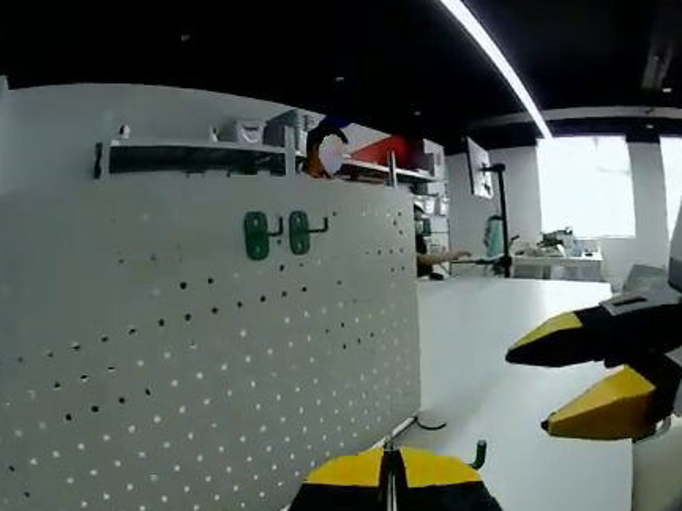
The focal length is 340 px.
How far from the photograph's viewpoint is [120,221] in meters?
0.216

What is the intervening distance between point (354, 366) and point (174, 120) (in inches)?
115.78

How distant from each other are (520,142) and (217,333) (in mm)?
6271

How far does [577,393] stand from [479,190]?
1.722m

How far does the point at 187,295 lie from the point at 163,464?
15.2 centimetres

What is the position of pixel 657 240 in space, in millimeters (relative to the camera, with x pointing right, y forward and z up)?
(5108, 3640, 440)

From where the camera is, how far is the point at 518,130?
5014 millimetres

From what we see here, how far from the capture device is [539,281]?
1.625 metres

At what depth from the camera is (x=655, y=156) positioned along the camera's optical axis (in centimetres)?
358.9

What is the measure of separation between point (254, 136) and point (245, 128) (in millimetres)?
111

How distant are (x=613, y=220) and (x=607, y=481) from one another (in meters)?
5.772

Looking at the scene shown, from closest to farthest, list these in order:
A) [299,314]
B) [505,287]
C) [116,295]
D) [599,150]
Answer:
1. [116,295]
2. [299,314]
3. [505,287]
4. [599,150]

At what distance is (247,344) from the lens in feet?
0.970

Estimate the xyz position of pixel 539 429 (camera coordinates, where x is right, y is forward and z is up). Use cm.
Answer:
(30.0, 39.6, -26.6)

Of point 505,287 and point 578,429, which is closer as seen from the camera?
point 578,429

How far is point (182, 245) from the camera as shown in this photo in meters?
0.255

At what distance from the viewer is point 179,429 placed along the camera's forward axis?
9.38 inches

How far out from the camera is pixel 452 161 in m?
5.811

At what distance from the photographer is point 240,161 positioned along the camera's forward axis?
292.5 cm

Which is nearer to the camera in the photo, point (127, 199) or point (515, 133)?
point (127, 199)

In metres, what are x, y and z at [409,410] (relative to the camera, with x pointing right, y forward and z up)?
(0.108, 0.495, -0.253)

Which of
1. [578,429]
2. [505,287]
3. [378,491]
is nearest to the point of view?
[378,491]

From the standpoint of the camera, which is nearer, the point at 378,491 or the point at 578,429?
the point at 378,491
